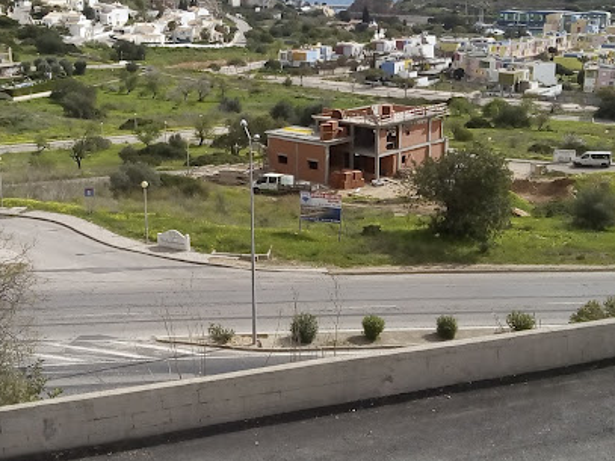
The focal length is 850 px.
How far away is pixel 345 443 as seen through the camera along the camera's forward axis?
11397 mm

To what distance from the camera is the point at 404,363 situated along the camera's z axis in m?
12.6

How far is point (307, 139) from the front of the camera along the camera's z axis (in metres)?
50.4

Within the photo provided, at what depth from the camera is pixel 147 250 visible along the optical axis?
3023 centimetres

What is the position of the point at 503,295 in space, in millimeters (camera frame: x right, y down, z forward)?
(6189, 2045, 27360)

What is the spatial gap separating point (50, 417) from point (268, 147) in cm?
4258

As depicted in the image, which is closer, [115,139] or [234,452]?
[234,452]

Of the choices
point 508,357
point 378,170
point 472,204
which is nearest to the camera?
point 508,357

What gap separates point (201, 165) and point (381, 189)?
41.7 ft

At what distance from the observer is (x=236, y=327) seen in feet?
76.8

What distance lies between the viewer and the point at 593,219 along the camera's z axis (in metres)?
37.6

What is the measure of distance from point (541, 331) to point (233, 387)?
196 inches

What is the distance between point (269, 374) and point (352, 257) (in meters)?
19.0

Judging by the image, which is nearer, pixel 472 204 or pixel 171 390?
pixel 171 390

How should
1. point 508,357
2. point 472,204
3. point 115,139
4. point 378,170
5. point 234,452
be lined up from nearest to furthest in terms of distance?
point 234,452
point 508,357
point 472,204
point 378,170
point 115,139

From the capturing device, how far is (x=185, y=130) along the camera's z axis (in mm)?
69903

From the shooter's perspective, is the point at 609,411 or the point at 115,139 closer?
the point at 609,411

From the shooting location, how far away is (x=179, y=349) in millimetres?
21364

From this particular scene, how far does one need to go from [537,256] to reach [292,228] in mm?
9567

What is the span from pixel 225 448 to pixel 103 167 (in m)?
42.0

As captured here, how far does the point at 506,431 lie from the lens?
465 inches

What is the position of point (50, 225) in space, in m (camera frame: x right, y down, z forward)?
(-9.97, -0.17, 32.72)

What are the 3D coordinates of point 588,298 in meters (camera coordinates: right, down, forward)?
(8.67, 2.09, 26.90)
